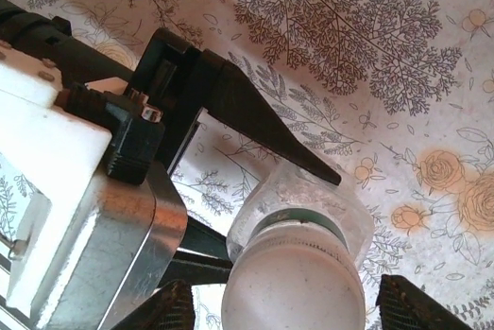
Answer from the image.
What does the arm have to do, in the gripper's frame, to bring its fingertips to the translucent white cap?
0.2 cm right, 0.3 cm down and 0.3 cm back.
